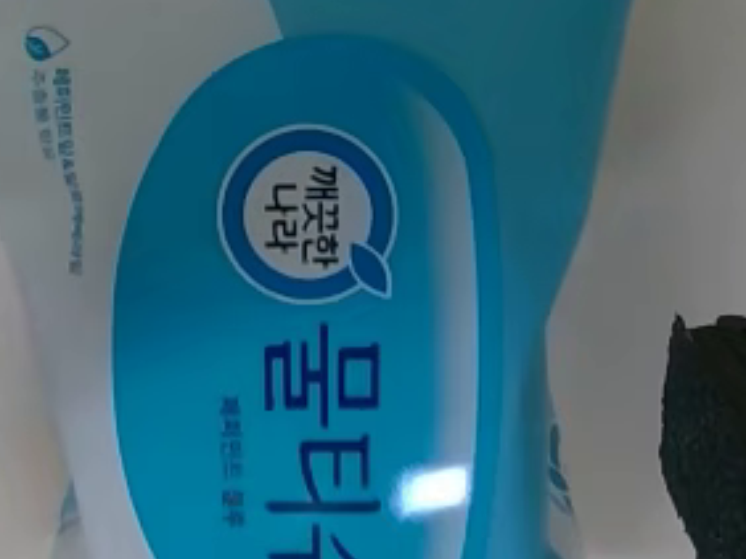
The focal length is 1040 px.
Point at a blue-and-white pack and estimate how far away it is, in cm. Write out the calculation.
Position in the image: (289, 33)
Endpoints: (12, 255), (565, 264)
Size in pixels = sqrt((565 - 12)^2 + (264 - 255)^2) = 553 px
Physical size: about 6.4 cm
Distance = focal length * physical size / size in pixels = 1040 * 6.4 / 553 = 12.0 cm
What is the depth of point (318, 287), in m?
0.115
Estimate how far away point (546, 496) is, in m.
0.133
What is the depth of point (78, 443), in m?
0.122
